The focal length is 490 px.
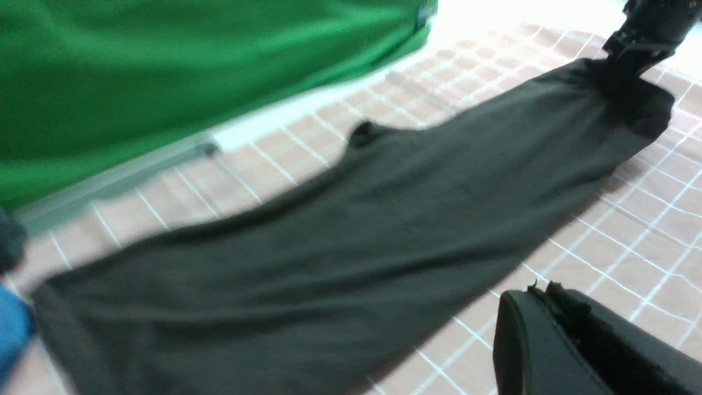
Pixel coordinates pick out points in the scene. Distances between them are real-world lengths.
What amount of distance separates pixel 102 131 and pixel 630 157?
615 mm

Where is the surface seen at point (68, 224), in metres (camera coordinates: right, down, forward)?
(-0.292, 0.021, 0.511)

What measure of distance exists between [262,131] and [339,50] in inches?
6.71

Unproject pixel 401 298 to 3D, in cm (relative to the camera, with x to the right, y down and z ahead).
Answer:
(4.1, 8.0, 42.0)

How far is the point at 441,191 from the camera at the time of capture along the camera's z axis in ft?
1.65

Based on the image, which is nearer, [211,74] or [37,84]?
[37,84]

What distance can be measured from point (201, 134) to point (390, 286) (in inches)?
13.13

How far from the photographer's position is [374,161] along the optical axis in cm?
54.6

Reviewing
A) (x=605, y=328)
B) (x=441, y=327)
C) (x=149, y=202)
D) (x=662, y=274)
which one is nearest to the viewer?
(x=605, y=328)

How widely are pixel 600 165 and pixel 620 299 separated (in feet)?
0.56

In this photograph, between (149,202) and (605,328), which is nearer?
(605,328)

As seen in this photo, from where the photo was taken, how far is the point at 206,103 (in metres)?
0.60

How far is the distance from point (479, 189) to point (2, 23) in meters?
0.47

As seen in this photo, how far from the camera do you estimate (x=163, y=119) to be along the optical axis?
58.1 cm

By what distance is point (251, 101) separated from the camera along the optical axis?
2.121 ft

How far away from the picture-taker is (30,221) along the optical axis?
20.16 inches

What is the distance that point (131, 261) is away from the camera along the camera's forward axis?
1.534 ft

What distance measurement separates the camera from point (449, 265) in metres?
0.45

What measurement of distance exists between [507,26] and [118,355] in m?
0.77

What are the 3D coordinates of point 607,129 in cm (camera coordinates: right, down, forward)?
(30.6, -8.9, 59.9)

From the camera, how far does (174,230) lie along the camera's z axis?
48.9cm

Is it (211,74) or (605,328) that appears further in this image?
(211,74)

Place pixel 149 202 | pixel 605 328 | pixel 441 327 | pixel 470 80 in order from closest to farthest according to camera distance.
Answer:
1. pixel 605 328
2. pixel 441 327
3. pixel 149 202
4. pixel 470 80
